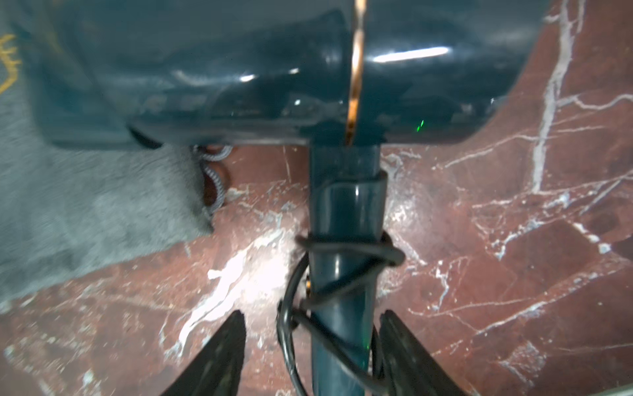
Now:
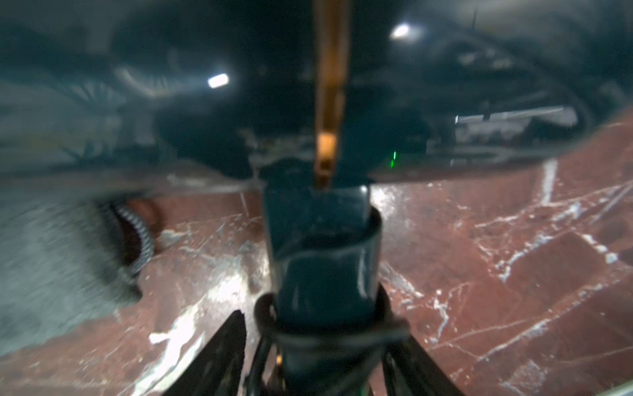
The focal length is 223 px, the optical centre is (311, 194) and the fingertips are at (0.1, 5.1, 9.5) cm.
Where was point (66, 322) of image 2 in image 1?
[167, 240]
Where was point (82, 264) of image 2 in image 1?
[183, 199]
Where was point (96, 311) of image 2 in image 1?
[186, 234]
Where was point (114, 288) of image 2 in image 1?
[199, 220]
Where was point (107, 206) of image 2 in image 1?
[198, 165]
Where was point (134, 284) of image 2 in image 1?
[210, 221]
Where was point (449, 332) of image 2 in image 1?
[450, 301]
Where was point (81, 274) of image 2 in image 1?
[182, 206]
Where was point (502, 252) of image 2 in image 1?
[497, 232]
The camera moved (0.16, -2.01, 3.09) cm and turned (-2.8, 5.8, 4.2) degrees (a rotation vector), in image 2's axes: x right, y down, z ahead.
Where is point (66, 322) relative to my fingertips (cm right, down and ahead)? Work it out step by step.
Match in image 1: (167, 240)
Lens distortion: small
Without the rotation = (167, 240) rotated by (2.8, -5.8, -4.2) degrees = (138, 244)
Parallax in y = 244 - 322 = -78 px
Pixels from centre = 244 - 194 = 50 px
Depth = (focal length * move down - pixels from centre * move ahead) / parallax = (223 * (-2.01) - 50 * 3.09) / (-78) = (-448.23 - 154.5) / (-78) = -602.73 / (-78) = 7.7 cm
Right of the camera: about -8.5 cm
Down from the camera: about 4.2 cm
From the fingertips = (right, down, depth) - fingertips = (-8.5, 4.2, 7.7) - (0.1, 5.1, 9.5) = (-8.6, -0.9, -1.8) cm
If I closed now, would that point be between the fingertips? no
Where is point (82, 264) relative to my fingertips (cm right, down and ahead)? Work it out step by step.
Match in image 1: (183, 199)
Lens distortion: small
Without the rotation = (183, 199) rotated by (2.8, -5.8, -4.2) degrees = (152, 199)
Parallax in x = 152 - 82 = 70 px
Pixels from centre = 152 - 311 = -159 px
Depth = (focal length * move right - pixels from centre * move ahead) / parallax = (223 * 0.16 - (-159) * 3.09) / 70 = (35.68 - (-491.31)) / 70 = 526.99 / 70 = 7.5 cm
Right of the camera: about -7.8 cm
Down from the camera: about 2.2 cm
From the fingertips = (right, down, depth) - fingertips = (-7.8, 2.2, 7.5) - (0.1, 5.1, 9.5) = (-7.9, -2.9, -2.0) cm
If I closed now, would that point be between the fingertips? no
